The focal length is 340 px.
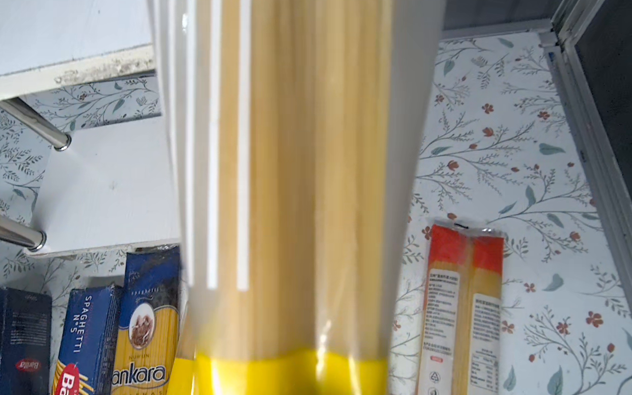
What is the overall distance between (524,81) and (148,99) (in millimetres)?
652

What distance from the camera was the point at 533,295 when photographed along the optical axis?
428 mm

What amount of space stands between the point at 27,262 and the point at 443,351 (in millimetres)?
639

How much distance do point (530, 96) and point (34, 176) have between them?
857 millimetres

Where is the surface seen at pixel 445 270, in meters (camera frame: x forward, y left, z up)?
(0.426, -0.157, -0.084)

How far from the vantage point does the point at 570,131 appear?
1.660 feet

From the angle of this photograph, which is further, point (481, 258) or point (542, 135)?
point (542, 135)

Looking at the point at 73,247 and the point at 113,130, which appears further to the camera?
the point at 113,130

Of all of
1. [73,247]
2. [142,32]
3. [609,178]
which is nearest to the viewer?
[142,32]

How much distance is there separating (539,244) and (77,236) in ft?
2.046

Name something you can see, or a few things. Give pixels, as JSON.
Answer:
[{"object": "yellow-and-clear spaghetti bag", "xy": [287, 167]}]

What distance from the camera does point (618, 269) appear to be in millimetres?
431

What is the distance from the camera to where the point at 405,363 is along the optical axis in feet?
1.366

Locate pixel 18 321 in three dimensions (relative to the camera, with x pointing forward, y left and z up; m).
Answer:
(0.430, 0.403, -0.157)

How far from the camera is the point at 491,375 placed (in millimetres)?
379

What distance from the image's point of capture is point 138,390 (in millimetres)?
409

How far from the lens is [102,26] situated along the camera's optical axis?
0.188 metres

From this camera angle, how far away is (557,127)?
510 millimetres
